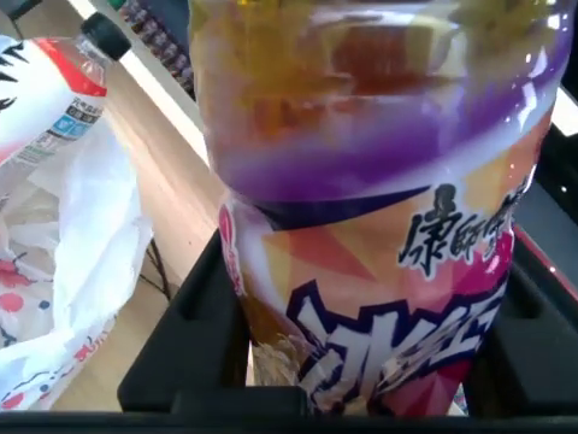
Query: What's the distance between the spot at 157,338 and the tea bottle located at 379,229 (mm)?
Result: 47 mm
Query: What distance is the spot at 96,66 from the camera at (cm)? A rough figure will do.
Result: 29 cm
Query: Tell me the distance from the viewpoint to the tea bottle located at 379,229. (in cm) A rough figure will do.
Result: 6 cm
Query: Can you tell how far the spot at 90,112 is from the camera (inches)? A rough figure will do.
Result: 12 in
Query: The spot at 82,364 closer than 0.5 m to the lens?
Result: Yep
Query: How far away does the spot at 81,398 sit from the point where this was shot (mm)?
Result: 314 mm
